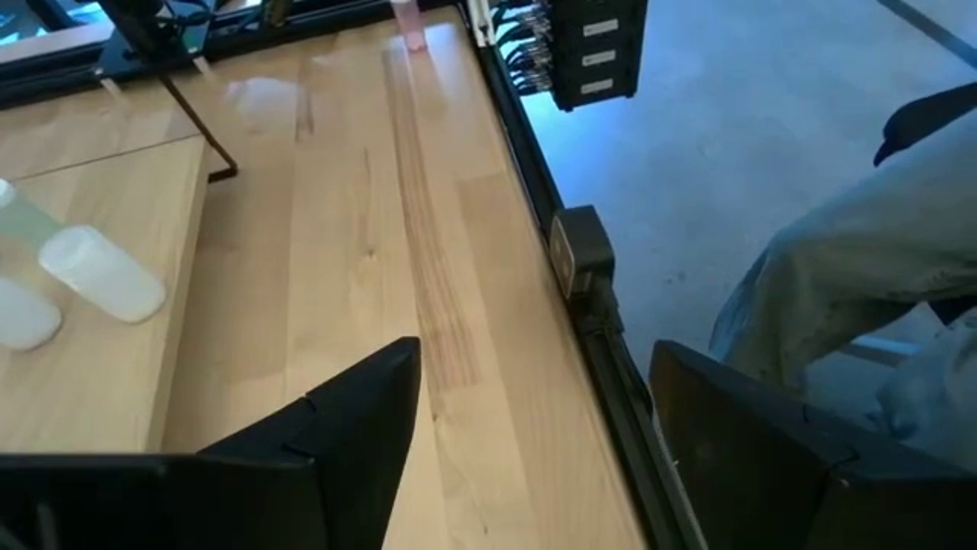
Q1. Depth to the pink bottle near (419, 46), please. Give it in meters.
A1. 0.542 m

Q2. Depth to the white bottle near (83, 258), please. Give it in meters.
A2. 0.277 m

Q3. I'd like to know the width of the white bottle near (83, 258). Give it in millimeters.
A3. 35 mm

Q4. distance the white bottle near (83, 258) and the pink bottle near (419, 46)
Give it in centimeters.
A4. 39.1 cm

